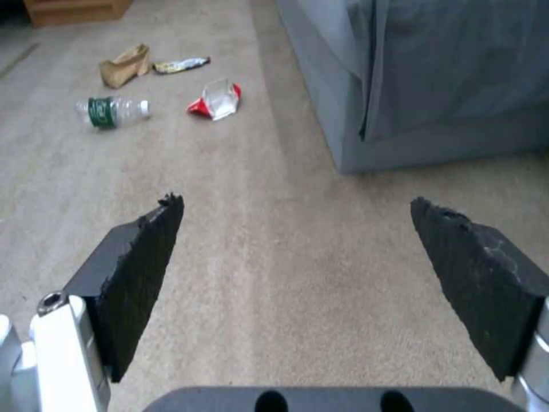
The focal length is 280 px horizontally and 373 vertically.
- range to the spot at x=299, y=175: 61.9 centimeters
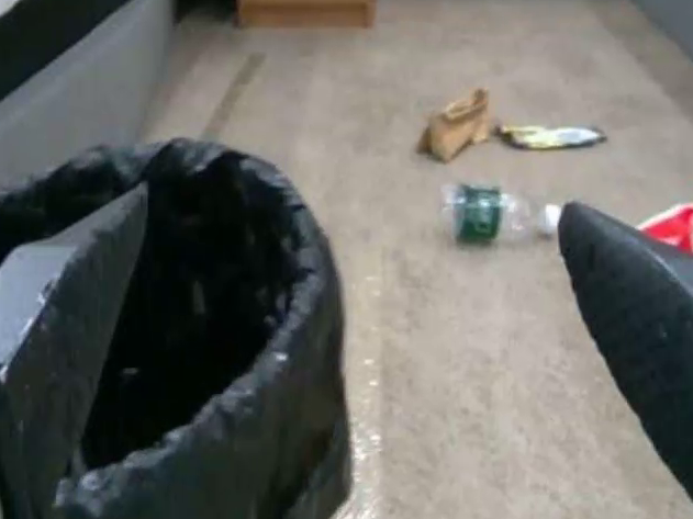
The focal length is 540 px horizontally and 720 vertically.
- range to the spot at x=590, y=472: 56.2 centimeters
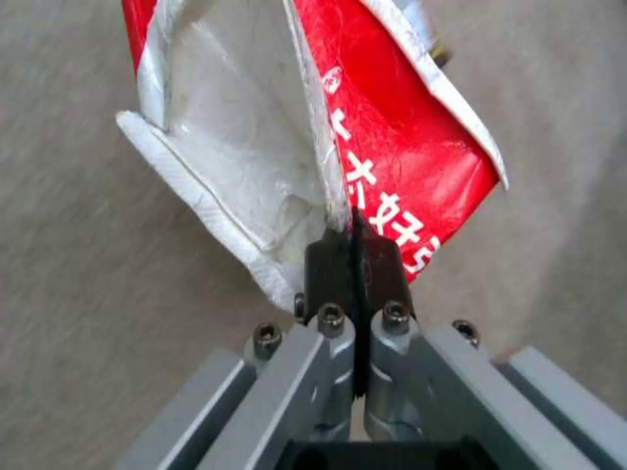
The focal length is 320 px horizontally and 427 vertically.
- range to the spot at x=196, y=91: 13.9 centimeters
